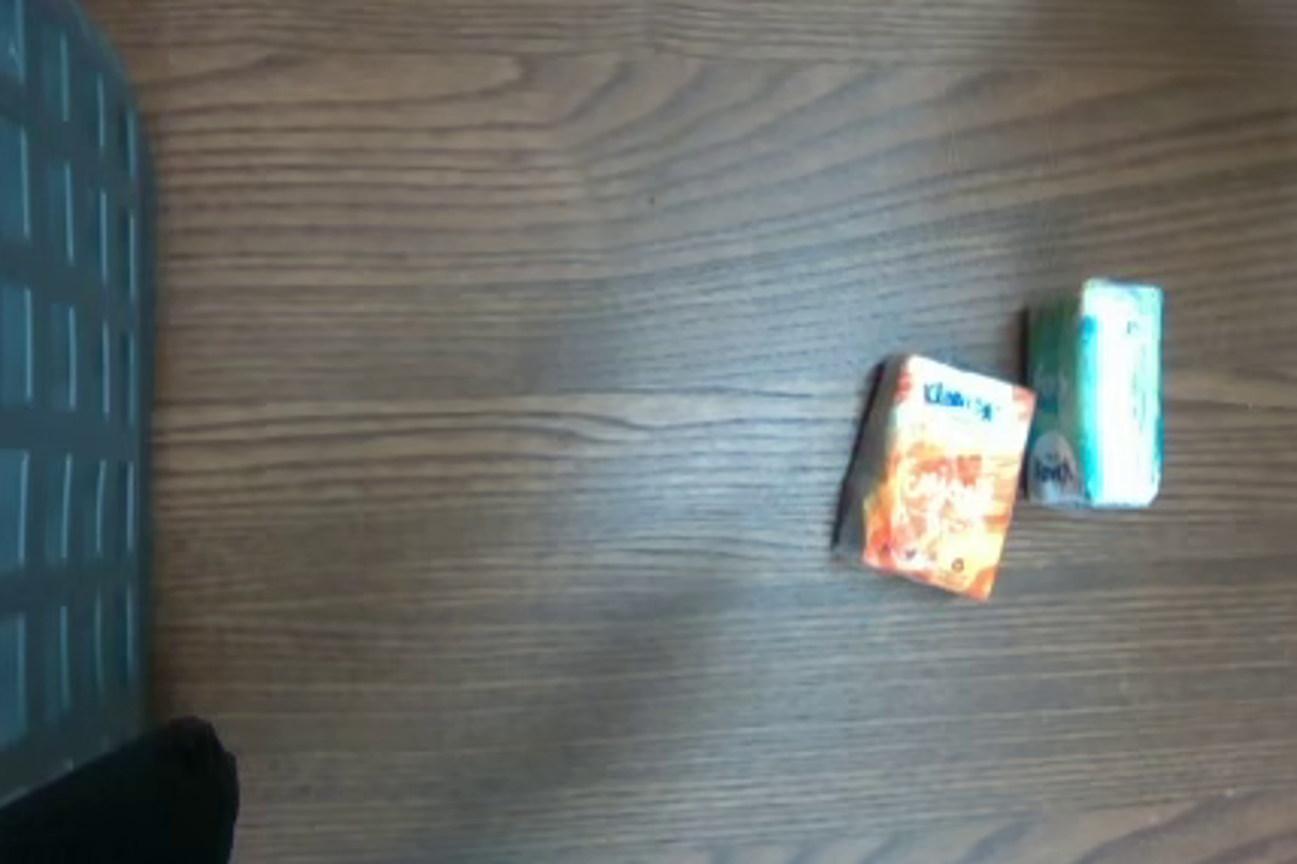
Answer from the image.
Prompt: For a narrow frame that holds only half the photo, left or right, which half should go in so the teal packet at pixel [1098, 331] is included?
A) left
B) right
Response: B)

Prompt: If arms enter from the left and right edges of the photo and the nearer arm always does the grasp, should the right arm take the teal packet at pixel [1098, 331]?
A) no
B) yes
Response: B)

